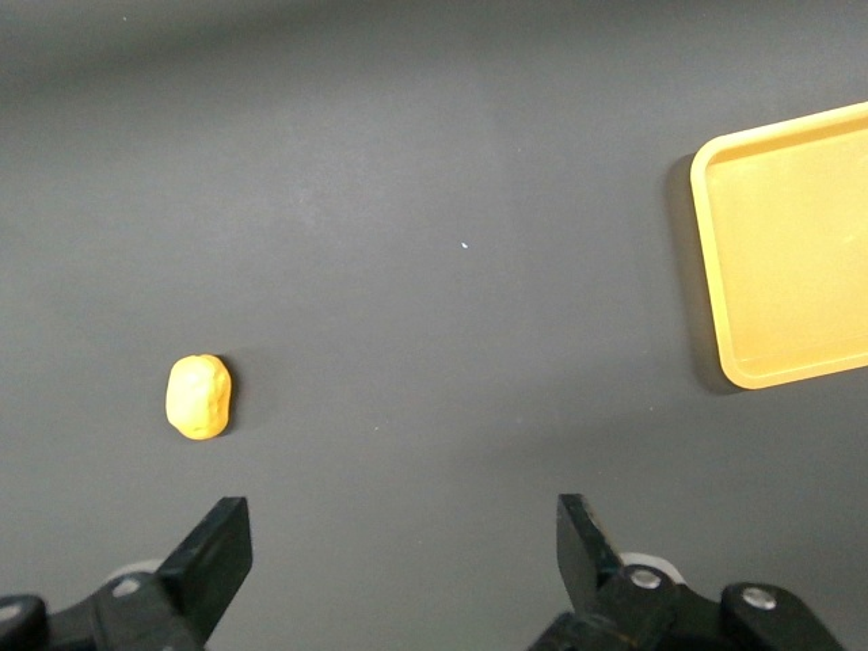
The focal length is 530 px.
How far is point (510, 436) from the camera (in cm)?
58.9
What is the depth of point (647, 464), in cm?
59.0
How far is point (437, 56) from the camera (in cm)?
53.9
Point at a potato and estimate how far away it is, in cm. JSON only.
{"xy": [198, 396], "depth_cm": 54.5}
